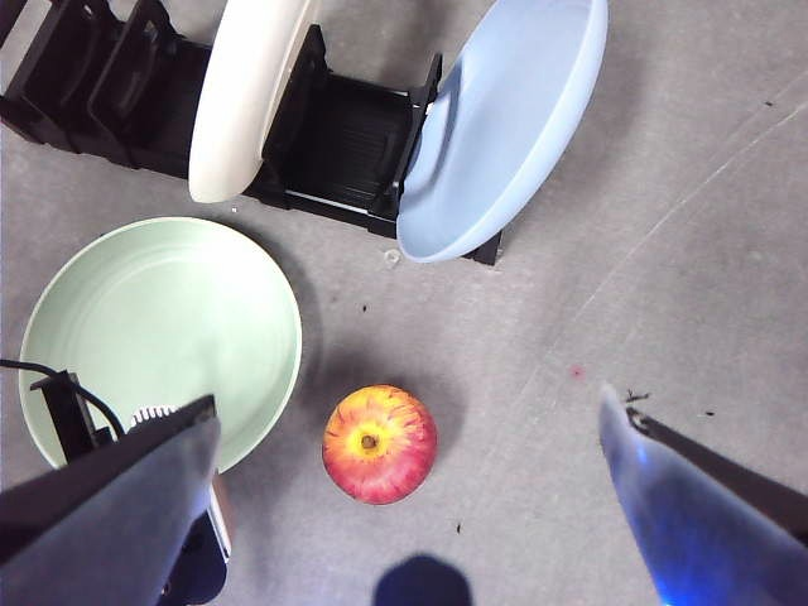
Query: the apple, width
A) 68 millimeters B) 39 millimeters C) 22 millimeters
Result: A
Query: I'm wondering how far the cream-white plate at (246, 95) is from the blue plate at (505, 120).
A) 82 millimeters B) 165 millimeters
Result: B
